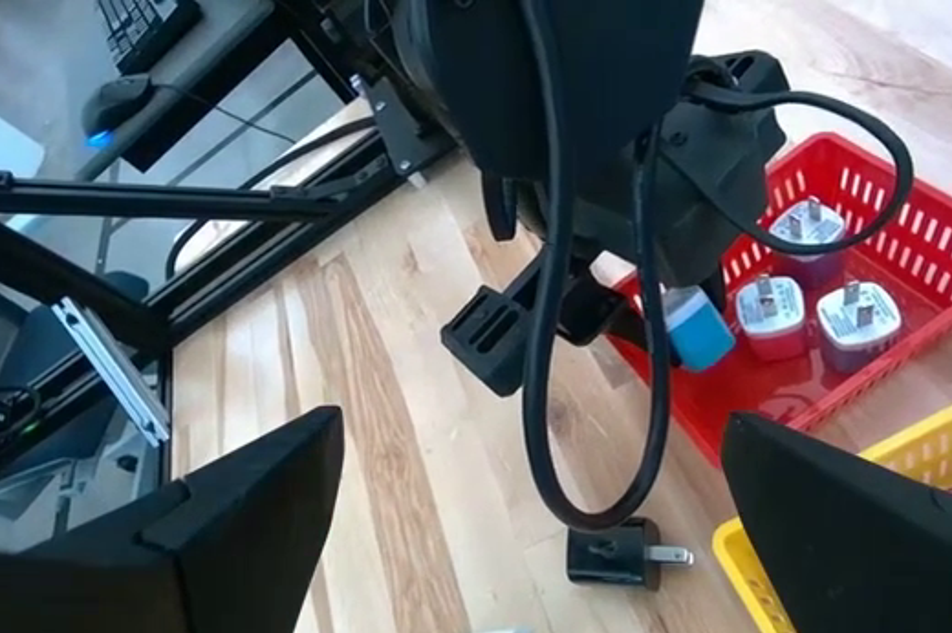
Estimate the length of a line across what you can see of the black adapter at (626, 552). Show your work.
Real size ~ 5.8 cm
Edge pixels: (566, 552), (692, 552)
Size in the image = 692 - 566 = 126 px
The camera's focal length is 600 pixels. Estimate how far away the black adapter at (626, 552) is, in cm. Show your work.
Depth = focal length * real size / size in the image = 600 * 5.8 / 126 = 27.6 cm
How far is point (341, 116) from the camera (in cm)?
64.5
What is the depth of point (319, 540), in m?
0.095
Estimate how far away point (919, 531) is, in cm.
6.5
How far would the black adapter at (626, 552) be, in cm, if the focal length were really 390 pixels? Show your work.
Depth = focal length * real size / size in the image = 390 * 5.8 / 126 = 18.0 cm
